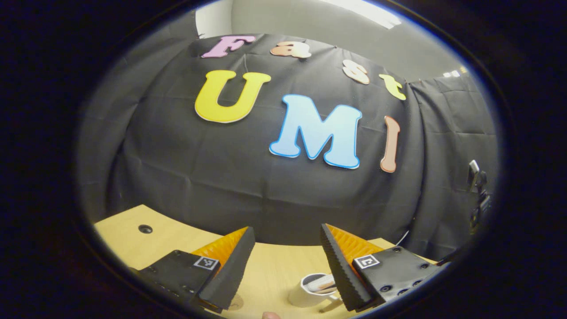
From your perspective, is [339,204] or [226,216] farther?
[339,204]

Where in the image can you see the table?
[168, 235]

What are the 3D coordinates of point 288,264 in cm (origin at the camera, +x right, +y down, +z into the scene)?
(1.3, 36.3, 33.6)

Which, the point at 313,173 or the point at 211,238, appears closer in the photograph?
the point at 211,238

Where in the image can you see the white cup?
(305, 293)

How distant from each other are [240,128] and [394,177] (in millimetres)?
901

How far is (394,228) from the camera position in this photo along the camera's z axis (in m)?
0.66

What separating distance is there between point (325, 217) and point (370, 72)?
1182mm

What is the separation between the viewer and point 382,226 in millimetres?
639

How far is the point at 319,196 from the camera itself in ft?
1.90

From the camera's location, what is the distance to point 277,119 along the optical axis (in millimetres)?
584

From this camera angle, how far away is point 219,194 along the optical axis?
0.51 metres

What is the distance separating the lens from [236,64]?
58.2 cm

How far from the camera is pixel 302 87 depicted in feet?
2.04

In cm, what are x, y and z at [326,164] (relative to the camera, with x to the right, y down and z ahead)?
(18.4, 0.8, 60.0)

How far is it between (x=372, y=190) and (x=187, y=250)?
2.789ft

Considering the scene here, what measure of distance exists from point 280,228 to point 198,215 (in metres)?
0.36

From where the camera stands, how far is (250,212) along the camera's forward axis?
529 millimetres
